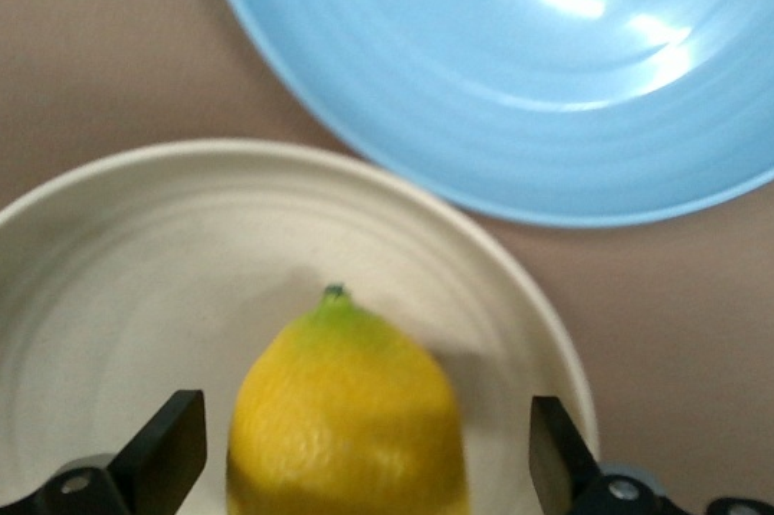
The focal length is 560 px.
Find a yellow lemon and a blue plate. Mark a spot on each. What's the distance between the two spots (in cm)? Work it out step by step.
Yellow lemon: pixel (347, 443), depth ≈ 12.5 cm
Blue plate: pixel (570, 43), depth ≈ 15.5 cm
Offset in the image plane ≈ 11.6 cm
Depth offset = 15.5 − 12.5 = 3.0 cm
Total distance = √(offset in the image plane² + depth offset²) = √(11.6² + 3.0²) = 12.0 cm
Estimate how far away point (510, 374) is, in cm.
16.9
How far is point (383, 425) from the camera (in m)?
0.129
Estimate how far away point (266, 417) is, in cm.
13.0
